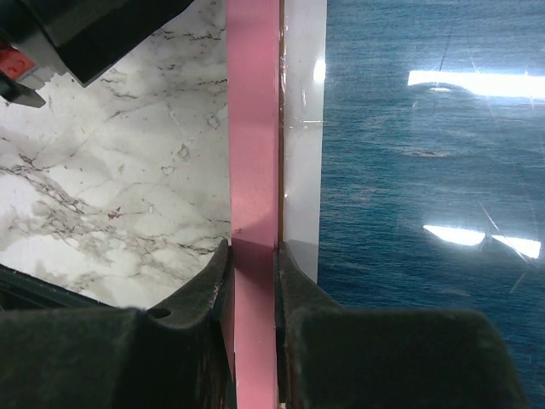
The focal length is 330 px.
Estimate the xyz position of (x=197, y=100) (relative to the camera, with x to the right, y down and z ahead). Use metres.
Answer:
(-0.044, -0.060, 0.188)

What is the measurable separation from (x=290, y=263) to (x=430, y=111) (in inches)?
3.64

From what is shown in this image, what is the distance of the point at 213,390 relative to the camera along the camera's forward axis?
0.242 feet

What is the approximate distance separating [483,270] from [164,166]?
17.9 centimetres

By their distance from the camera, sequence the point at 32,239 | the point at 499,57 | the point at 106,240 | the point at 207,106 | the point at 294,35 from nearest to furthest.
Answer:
the point at 499,57 < the point at 294,35 < the point at 207,106 < the point at 106,240 < the point at 32,239

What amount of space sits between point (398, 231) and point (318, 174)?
0.048 metres

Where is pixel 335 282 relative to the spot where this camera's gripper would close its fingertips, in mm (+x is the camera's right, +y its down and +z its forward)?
(38, 21, 29)

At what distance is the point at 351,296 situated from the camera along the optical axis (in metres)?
0.177

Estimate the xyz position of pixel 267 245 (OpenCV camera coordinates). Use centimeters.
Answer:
(-0.3, 1.7, 14.4)

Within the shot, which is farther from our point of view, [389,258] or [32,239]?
[32,239]

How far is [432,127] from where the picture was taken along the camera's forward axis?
0.145 m

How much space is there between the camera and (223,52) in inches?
6.93

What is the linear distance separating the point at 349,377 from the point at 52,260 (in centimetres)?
30.2

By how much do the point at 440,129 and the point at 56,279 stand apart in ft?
0.970

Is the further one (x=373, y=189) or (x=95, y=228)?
(x=95, y=228)

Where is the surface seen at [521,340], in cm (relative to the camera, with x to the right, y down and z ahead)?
(11.3, 6.1, 15.1)

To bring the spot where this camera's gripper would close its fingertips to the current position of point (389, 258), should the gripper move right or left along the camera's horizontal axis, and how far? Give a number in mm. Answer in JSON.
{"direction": "right", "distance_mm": 62}

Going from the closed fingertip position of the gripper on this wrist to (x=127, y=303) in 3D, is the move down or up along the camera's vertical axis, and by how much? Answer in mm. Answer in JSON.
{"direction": "down", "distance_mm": 52}

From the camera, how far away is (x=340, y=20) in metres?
0.148

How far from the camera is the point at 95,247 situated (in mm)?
245

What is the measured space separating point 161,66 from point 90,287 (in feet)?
0.579

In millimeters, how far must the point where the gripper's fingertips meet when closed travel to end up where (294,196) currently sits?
38

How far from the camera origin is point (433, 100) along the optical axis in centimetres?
14.3

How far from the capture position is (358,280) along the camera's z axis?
0.174m

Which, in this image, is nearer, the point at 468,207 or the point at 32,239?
the point at 468,207

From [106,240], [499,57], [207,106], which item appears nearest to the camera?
[499,57]

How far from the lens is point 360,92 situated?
0.498ft
